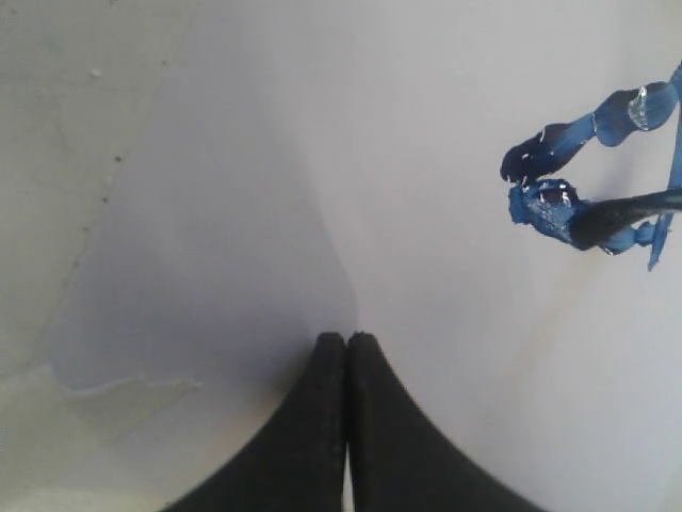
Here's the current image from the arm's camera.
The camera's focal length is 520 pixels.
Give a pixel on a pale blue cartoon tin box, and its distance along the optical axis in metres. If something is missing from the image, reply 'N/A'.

N/A

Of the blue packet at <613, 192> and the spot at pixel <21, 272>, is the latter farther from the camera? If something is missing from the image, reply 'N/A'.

N/A

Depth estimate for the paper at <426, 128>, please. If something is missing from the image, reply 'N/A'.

Around 0.13 m.

